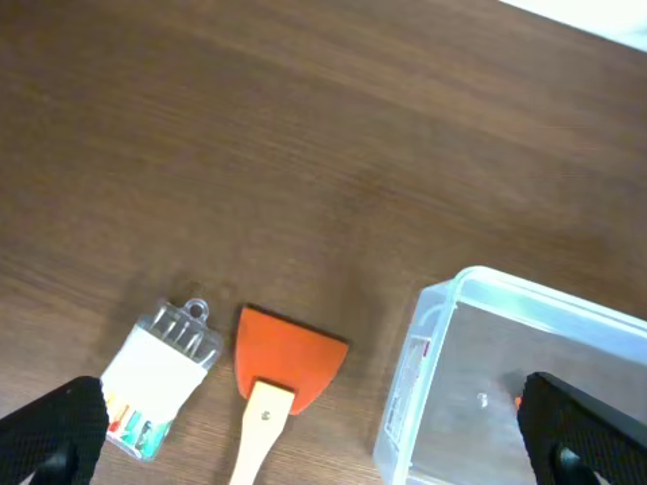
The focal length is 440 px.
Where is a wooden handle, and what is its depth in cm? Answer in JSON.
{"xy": [268, 406], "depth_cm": 35.4}
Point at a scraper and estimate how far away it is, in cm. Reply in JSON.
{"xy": [290, 357], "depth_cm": 36.9}
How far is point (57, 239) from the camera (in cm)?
37.0
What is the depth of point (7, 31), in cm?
39.3
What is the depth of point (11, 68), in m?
0.388
